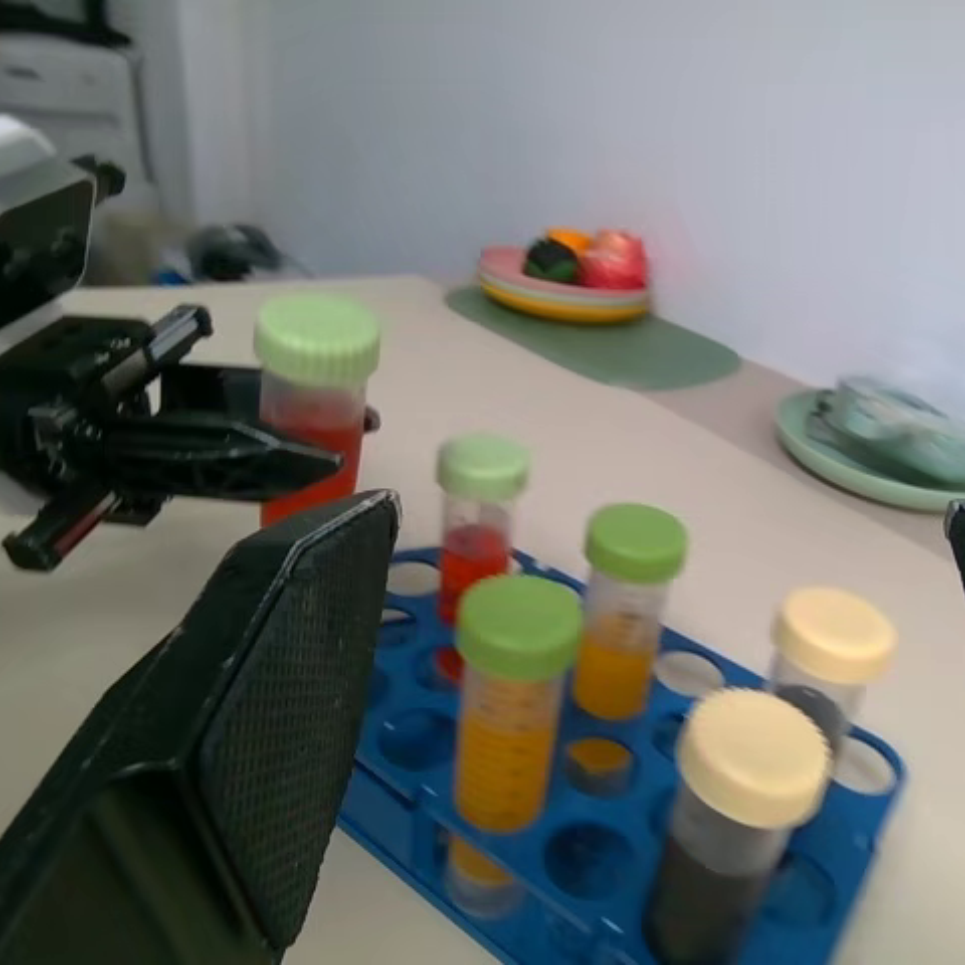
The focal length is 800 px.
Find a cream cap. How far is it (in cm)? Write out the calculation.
Position in the image: (754, 758)
Edges: (685, 724), (824, 793)
Size in the image = sqrt((824 - 685)^2 + (793 - 724)^2) = 155 px
Physical size ≈ 3.5 cm
Distance = focal length * physical size / size in the image = 800 * 3.5 / 155 = 18.1 cm
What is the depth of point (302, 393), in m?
0.231
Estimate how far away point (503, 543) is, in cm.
30.2
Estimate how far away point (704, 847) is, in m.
0.193
